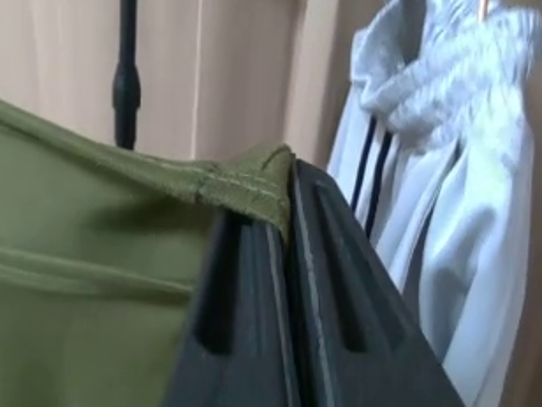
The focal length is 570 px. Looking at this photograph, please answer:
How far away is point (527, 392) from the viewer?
1.933 ft

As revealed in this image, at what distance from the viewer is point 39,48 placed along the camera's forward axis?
102.3 cm

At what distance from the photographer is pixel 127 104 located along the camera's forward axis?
0.767m

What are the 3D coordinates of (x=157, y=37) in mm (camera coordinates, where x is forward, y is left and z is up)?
(738, 149, 217)

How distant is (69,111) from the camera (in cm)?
102.4

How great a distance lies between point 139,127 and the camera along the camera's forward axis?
0.812m

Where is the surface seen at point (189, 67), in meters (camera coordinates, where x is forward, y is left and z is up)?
(0.751, 0.109, 0.180)

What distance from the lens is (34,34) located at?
1.023 m

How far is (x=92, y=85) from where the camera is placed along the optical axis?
0.947 m

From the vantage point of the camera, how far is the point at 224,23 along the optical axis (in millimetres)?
718

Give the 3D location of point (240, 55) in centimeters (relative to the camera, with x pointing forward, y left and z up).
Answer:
(73.4, 4.1, 19.1)

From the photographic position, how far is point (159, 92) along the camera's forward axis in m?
0.777
